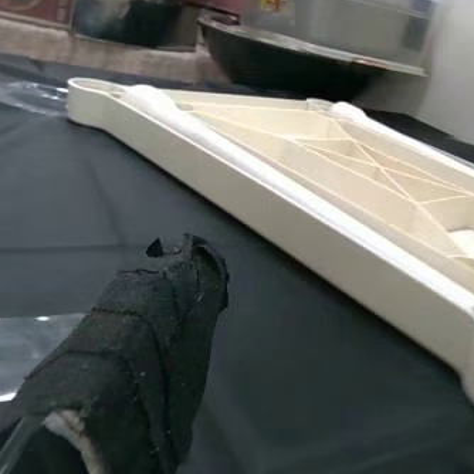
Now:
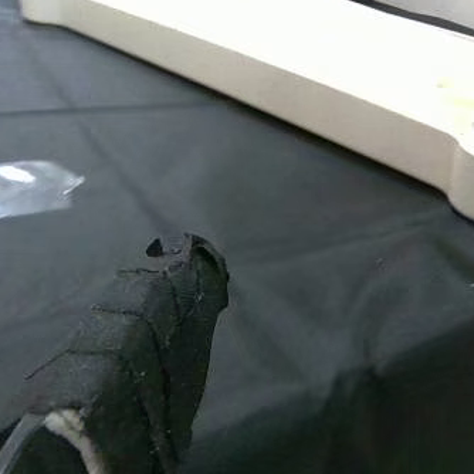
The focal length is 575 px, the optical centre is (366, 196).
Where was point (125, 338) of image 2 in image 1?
on the gripper
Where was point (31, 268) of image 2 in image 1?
out of view
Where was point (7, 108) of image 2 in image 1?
[57, 241]
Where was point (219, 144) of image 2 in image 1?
[263, 302]
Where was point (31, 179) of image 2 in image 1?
hidden
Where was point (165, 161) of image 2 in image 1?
hidden
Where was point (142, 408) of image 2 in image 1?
on the gripper
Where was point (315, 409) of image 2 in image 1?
out of view
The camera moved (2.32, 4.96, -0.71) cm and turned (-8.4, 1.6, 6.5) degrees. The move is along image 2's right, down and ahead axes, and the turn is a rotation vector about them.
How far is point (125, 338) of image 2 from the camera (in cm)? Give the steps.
Same point in image 1: it moves with the camera, so can't triangulate
Estimated depth ~ 6.9 cm
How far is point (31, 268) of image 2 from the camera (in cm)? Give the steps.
Same point in image 1: out of view, so can't triangulate
Estimated depth ~ 20.4 cm
